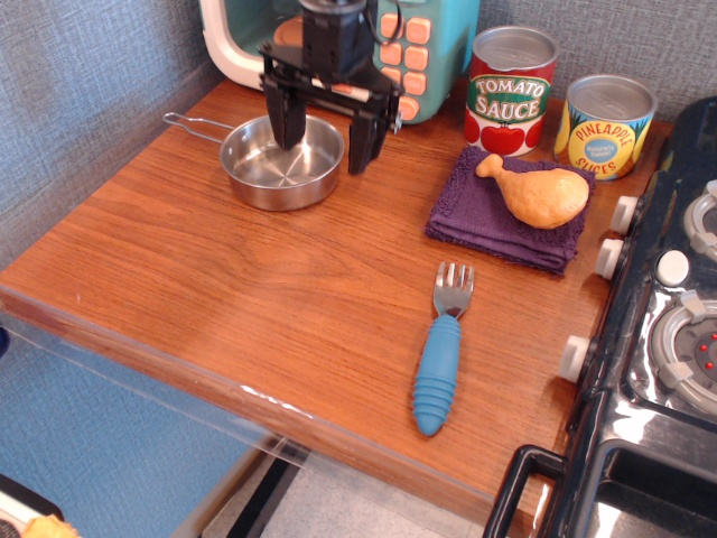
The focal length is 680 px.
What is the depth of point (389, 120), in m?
0.423
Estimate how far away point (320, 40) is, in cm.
40.7
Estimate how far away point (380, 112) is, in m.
0.423
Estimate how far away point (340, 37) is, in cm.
40.0
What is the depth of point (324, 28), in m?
0.401
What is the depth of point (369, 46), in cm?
43.4
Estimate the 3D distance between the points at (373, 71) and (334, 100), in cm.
3.1
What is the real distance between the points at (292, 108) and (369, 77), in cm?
6.8
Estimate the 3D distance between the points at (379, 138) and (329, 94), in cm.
4.3
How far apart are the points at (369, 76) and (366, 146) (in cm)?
4.2
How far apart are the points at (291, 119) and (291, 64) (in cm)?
4.5
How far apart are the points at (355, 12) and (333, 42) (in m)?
0.022
